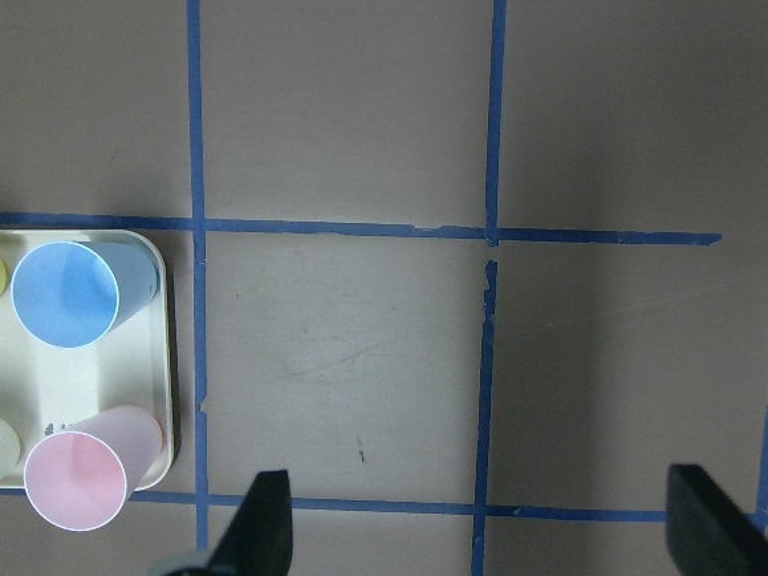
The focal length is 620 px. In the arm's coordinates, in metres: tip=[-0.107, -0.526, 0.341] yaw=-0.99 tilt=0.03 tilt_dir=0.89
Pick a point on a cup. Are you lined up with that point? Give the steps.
Cup: pixel (74, 289)
Spot straight below the gripper: (451, 295)
Gap right in the picture: about -0.293 m
Gap up in the picture: about 0.016 m
Picture right, in the arm's axes = (cos(yaw), sin(yaw)) = (cos(-0.99), sin(-0.99)) = (0.549, -0.836)
Picture up, in the arm's axes = (-sin(yaw), cos(yaw)) = (0.836, 0.549)
Move = gap right * picture right + gap up * picture up = -0.293 * (0.549, -0.836) + 0.016 * (0.836, 0.549) = (-0.147, 0.254) m
Target = tip + move = (-0.107, -0.526) + (-0.147, 0.254) = (-0.254, -0.272) m
Length of the move = sqrt((-0.147)^2 + 0.254^2) = 0.293 m
Lined up (within 0.02 m)? 0.293 >= 0.02, so no
